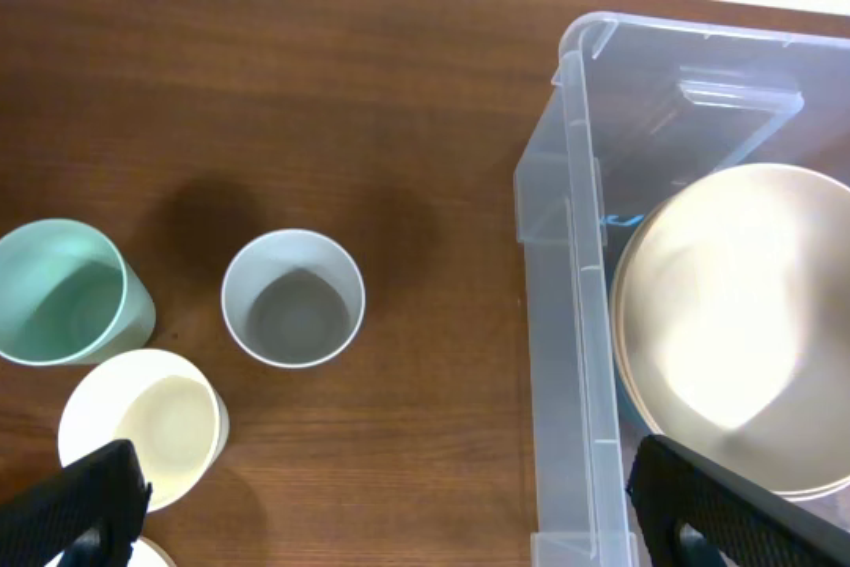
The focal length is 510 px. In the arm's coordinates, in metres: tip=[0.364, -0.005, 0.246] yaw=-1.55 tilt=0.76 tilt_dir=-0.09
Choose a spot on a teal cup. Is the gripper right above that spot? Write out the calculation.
Teal cup: pixel (62, 306)
Where the gripper would land: (347, 448)
Offset right in the image: about -0.189 m
Offset up in the image: about 0.085 m
Image right, in the arm's axes = (cos(yaw), sin(yaw)) = (cos(-1.55), sin(-1.55)) = (0.021, -1.000)
Image up, in the arm's axes = (-sin(yaw), cos(yaw)) = (1.000, 0.021)
Move = offset right * image right + offset up * image up = -0.189 * (0.021, -1.000) + 0.085 * (1.000, 0.021) = (0.081, 0.191) m
Goal = tip + move = (0.364, -0.005) + (0.081, 0.191) = (0.445, 0.186) m
Distance to move = sqrt(0.081^2 + 0.191^2) = 0.207 m
Lined up (within 0.02 m)? 0.207 >= 0.02, so no
